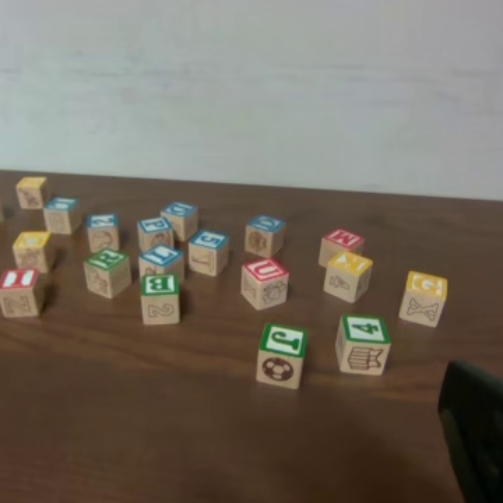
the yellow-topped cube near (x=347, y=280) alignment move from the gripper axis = 5.0 inches to the right, 4.5 inches down
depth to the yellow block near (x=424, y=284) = 14.6 inches
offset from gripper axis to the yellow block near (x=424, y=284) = 7.2 inches to the right, 4.3 inches down
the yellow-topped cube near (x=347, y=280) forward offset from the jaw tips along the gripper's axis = 10.8 inches
